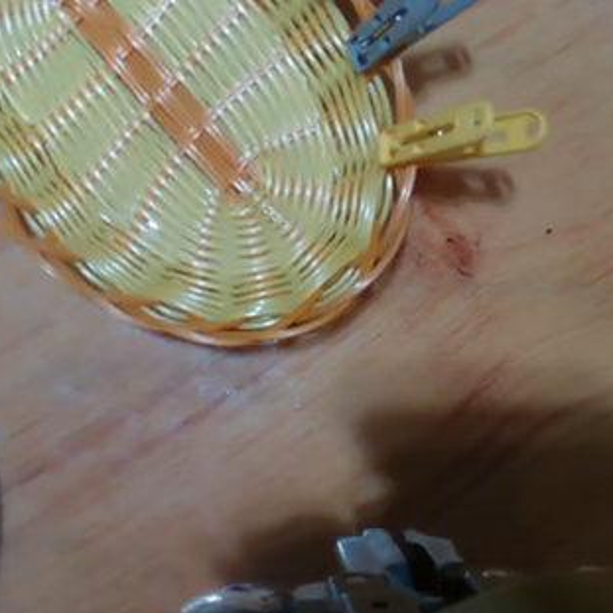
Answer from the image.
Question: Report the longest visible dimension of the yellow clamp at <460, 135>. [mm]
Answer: I make the yellow clamp at <460, 135> about 55 mm.

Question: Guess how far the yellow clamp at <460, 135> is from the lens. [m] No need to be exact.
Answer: That's 0.27 m.

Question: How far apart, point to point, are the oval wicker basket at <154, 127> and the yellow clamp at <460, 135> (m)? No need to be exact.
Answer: About 0.12 m apart.

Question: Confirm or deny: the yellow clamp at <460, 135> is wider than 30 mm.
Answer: No.

